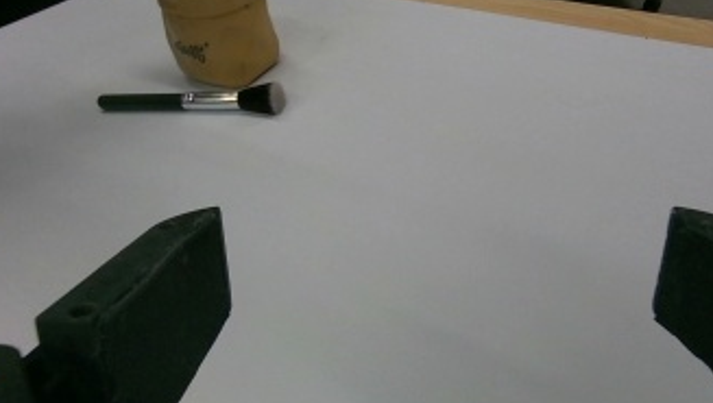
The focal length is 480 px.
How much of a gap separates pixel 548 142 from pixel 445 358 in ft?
0.508

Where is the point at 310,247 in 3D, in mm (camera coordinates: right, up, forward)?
(-23, -24, 249)

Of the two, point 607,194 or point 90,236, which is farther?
point 90,236

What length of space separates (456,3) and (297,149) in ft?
0.933

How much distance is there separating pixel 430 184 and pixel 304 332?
110 millimetres

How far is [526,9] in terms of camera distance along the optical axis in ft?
1.488

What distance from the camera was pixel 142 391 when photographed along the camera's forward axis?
0.224 feet

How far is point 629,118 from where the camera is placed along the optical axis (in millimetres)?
285

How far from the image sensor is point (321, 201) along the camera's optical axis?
10.75 inches

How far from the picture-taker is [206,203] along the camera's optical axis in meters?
0.285

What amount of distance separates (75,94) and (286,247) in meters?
0.272

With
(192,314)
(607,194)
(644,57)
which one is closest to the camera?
(192,314)

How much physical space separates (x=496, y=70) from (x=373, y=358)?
0.241 m

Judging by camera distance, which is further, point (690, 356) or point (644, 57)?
point (644, 57)

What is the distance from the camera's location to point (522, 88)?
325mm

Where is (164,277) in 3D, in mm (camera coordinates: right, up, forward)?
(-28, -11, 73)

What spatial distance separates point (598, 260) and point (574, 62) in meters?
0.188

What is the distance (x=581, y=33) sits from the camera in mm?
368

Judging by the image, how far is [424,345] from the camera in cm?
20.0

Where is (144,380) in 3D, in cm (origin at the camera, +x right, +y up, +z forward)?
(-2.9, -2.5, 6.9)

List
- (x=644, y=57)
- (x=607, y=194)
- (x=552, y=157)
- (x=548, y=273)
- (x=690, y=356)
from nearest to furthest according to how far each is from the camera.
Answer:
(x=690, y=356) → (x=548, y=273) → (x=607, y=194) → (x=552, y=157) → (x=644, y=57)

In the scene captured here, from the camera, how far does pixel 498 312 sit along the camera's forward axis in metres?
0.206

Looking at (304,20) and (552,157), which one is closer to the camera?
(552,157)
